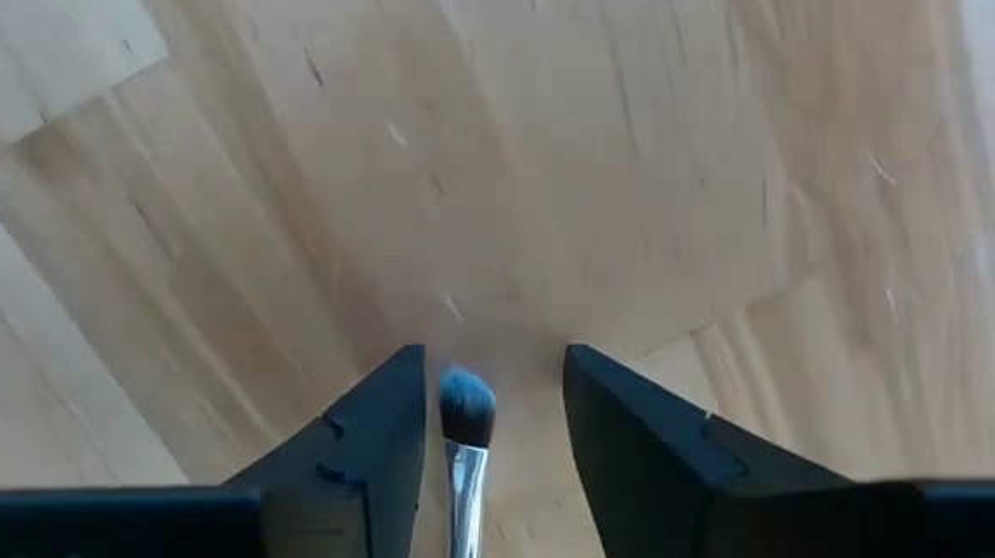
Operator: What is the current distance between the fingertips and the brush tuft?
Robot: roughly 1 cm
